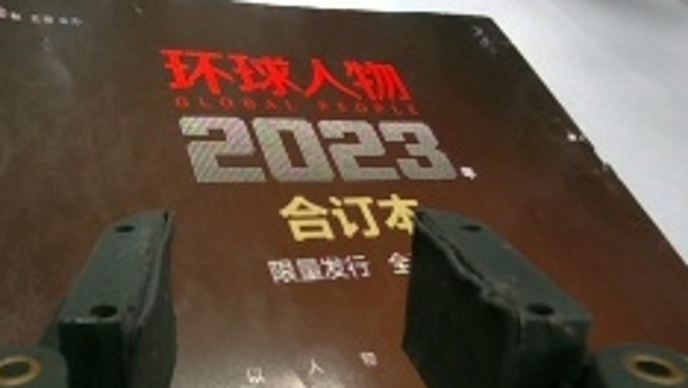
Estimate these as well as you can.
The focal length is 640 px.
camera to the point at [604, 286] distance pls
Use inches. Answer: Roughly 7.5 inches.
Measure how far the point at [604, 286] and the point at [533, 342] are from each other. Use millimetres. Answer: Roughly 129 millimetres.
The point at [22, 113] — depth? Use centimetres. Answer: Roughly 14.6 centimetres.
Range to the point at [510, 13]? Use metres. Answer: Roughly 0.294 metres.
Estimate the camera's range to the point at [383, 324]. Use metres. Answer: Roughly 0.149 metres.
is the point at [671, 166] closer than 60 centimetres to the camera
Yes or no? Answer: Yes.
